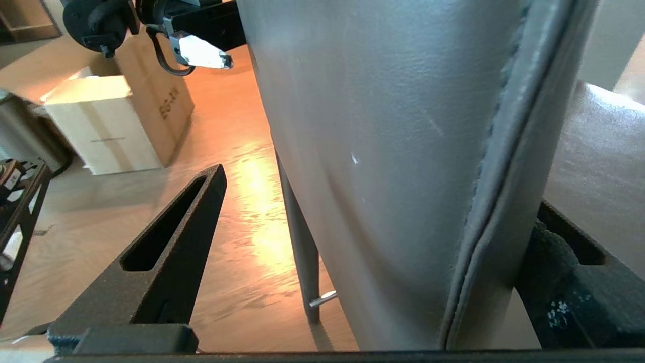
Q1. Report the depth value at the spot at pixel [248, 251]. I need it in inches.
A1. Along the camera's viewing axis, the spot at pixel [248, 251] is 38.9 in out.

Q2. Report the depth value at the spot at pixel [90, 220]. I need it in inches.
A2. Along the camera's viewing axis, the spot at pixel [90, 220] is 46.5 in out.

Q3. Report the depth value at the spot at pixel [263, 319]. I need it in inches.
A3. Along the camera's viewing axis, the spot at pixel [263, 319] is 32.6 in out.

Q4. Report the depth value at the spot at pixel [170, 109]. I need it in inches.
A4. Along the camera's viewing axis, the spot at pixel [170, 109] is 55.5 in out.

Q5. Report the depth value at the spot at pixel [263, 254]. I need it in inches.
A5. Along the camera's viewing axis, the spot at pixel [263, 254] is 38.2 in out.

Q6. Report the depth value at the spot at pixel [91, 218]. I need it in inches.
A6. Along the camera's viewing axis, the spot at pixel [91, 218] is 46.7 in out.

